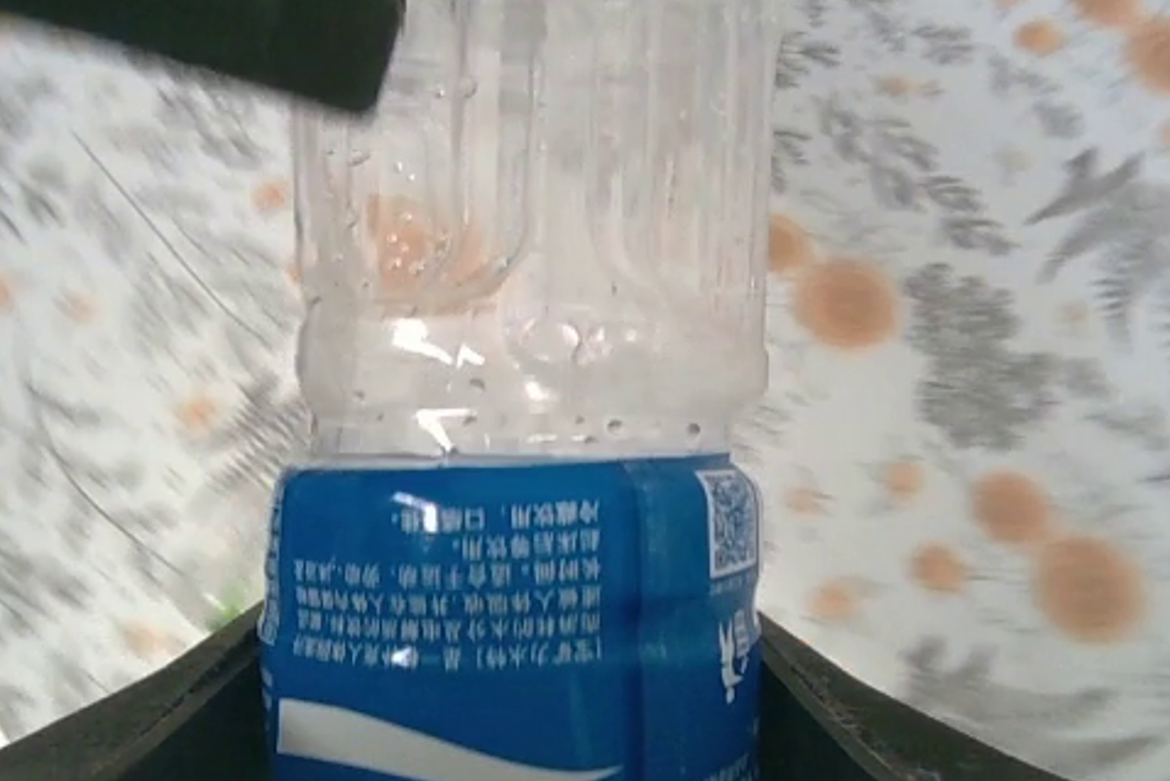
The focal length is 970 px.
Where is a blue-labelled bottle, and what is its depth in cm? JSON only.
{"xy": [510, 623], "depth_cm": 9.3}
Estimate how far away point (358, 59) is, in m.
0.092
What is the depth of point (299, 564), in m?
0.101
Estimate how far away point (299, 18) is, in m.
0.087
